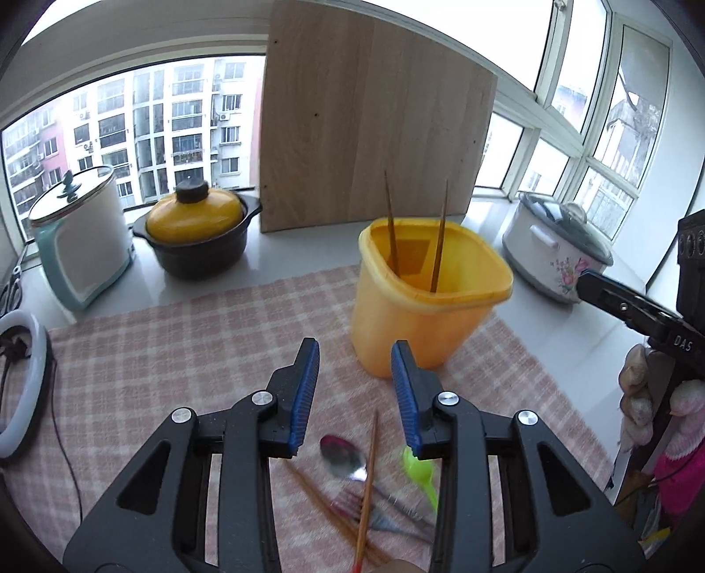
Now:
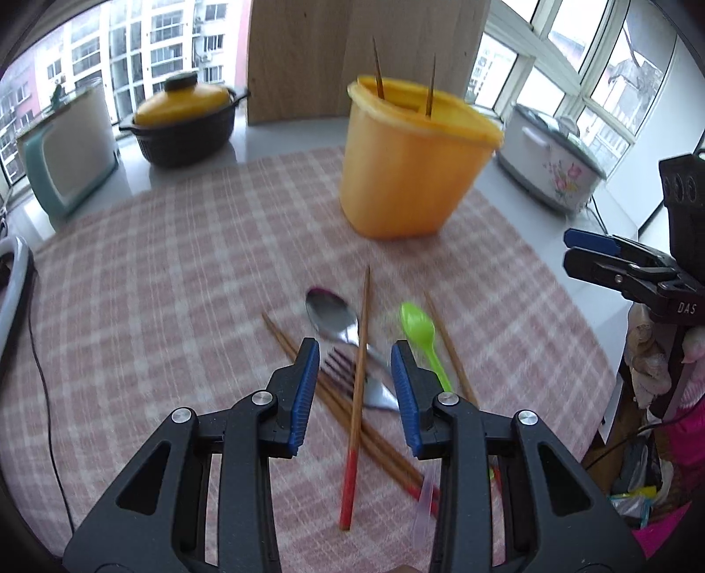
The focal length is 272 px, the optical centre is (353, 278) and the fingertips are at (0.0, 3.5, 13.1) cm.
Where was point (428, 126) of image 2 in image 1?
[435, 302]
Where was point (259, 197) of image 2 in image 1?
[273, 329]
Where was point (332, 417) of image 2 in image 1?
[342, 536]
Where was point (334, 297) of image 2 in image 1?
[345, 444]
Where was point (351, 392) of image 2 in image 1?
[358, 518]
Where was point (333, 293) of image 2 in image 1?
[344, 439]
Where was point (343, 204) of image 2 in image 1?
[354, 341]
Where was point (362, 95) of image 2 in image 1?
[373, 256]
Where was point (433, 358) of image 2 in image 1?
[430, 490]
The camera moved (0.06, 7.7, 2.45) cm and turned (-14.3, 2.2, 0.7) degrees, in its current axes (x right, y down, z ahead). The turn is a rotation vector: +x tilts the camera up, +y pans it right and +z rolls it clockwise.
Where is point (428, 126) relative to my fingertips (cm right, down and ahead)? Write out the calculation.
In image 1: (435, 302)
Lens distortion: too large to triangulate
Depth by eye ≈ 16.7 cm
Right of the camera ≈ 5.4 cm
Down from the camera ≈ -10.8 cm
From the fingertips = (right, down, depth) - fingertips = (5.4, -10.8, 16.7) - (0.0, 3.5, 13.1) = (5.4, -14.3, 3.6) cm
Between the fingers? no
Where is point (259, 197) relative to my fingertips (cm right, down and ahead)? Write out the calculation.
In image 1: (273, 329)
Lens distortion: too large to triangulate
Depth by eye ≈ 28.6 cm
Right of the camera ≈ -10.7 cm
Down from the camera ≈ -9.2 cm
From the fingertips = (right, down, depth) - fingertips = (-10.7, -9.2, 28.6) - (0.0, 3.5, 13.1) = (-10.7, -12.7, 15.5) cm
Between the fingers? no
